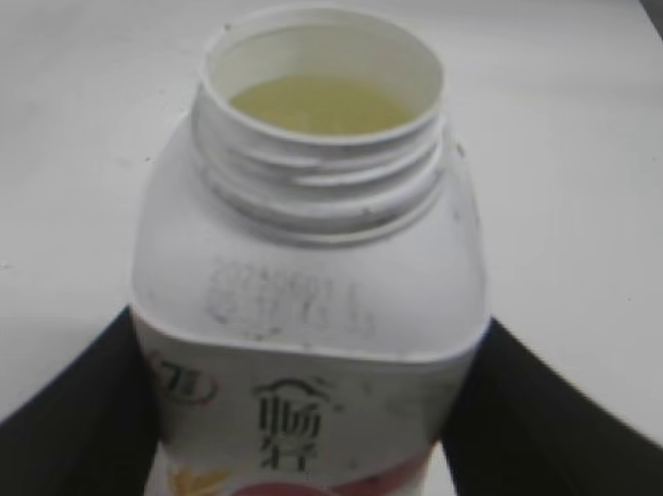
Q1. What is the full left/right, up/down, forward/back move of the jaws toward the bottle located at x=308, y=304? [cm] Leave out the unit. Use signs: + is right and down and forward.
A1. 0.0, -2.6, -2.6

